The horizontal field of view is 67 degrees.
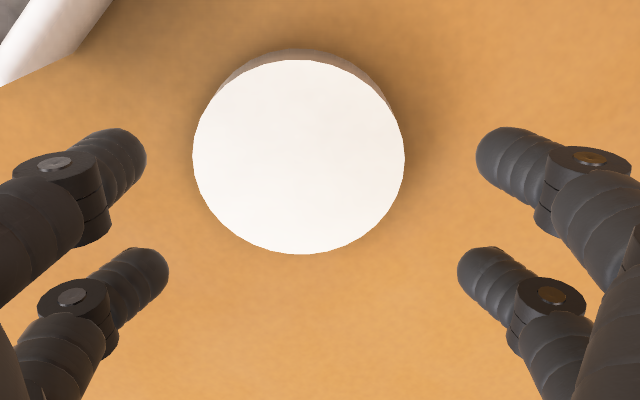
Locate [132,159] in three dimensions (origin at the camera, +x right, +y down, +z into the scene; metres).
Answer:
(-0.046, -0.010, 0.119)

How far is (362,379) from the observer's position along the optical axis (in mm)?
299

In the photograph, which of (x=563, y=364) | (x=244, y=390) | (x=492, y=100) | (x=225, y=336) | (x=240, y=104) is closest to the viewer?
(x=563, y=364)

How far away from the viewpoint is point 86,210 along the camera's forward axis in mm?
101

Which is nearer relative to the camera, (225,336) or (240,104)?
(240,104)

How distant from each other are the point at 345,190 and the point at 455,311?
0.114 meters

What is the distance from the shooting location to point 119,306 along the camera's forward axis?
4.95 inches

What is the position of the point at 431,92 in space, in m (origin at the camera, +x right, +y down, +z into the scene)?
(0.049, -0.047, 0.215)

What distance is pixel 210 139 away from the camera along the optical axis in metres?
0.200

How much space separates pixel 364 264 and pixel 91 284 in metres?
0.157

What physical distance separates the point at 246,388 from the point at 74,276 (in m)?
0.122

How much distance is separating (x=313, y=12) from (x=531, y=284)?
135 millimetres

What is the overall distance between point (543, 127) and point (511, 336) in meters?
0.130

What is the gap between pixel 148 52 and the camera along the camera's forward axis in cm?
20.6

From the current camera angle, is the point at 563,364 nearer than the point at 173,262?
Yes

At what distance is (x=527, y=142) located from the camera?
4.50 inches

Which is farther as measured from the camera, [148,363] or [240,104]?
[148,363]

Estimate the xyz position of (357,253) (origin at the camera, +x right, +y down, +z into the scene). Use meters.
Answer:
(0.020, 0.028, 0.255)

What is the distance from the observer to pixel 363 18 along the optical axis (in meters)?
0.200

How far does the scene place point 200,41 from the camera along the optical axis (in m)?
0.204

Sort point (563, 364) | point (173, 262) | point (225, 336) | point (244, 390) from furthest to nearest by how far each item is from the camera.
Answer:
point (244, 390)
point (225, 336)
point (173, 262)
point (563, 364)

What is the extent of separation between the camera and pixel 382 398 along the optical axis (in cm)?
30.7
